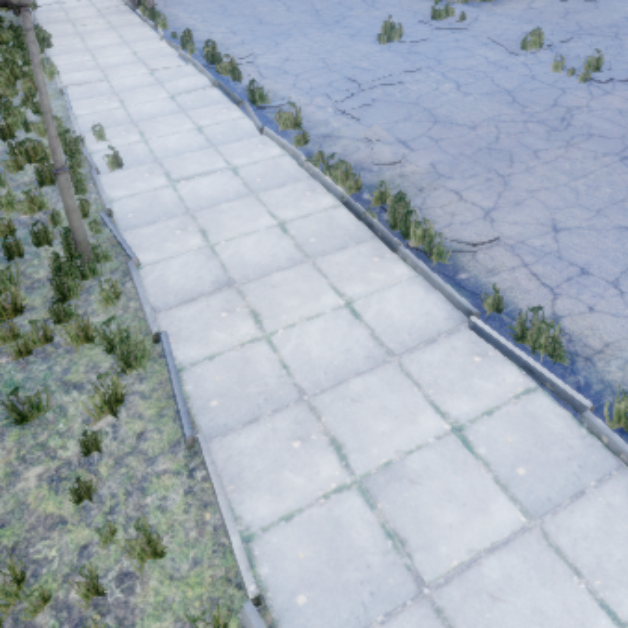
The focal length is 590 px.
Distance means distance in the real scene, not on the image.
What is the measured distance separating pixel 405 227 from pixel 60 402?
14.4 ft

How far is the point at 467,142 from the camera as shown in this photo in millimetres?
9801

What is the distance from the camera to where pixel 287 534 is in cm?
492

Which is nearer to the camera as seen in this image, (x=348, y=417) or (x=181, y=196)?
(x=348, y=417)

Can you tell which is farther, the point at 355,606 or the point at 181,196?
the point at 181,196

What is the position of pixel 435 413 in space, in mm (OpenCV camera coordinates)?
(1132, 872, 5624)

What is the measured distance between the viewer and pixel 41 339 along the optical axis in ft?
22.0

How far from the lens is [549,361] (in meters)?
5.96

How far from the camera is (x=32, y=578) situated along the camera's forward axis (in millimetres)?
4864

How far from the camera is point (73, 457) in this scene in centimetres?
563

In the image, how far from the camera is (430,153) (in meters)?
9.58

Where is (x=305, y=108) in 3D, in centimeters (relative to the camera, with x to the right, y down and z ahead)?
(-16, -414, 1143)

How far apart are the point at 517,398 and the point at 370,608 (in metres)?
2.28

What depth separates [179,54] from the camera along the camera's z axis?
14755 mm

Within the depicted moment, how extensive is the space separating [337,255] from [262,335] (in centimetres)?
163

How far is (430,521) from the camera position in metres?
4.85

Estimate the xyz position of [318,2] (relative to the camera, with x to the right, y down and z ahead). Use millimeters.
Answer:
(149, -10403, 18473)

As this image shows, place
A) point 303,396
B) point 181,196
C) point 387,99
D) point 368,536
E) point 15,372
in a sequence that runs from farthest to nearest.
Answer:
point 387,99 → point 181,196 → point 15,372 → point 303,396 → point 368,536

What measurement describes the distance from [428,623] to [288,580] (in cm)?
101

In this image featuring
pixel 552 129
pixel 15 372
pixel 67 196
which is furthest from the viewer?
pixel 552 129

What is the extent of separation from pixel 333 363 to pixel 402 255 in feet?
6.31

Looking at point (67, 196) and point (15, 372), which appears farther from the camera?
point (67, 196)

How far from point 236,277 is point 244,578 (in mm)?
3684
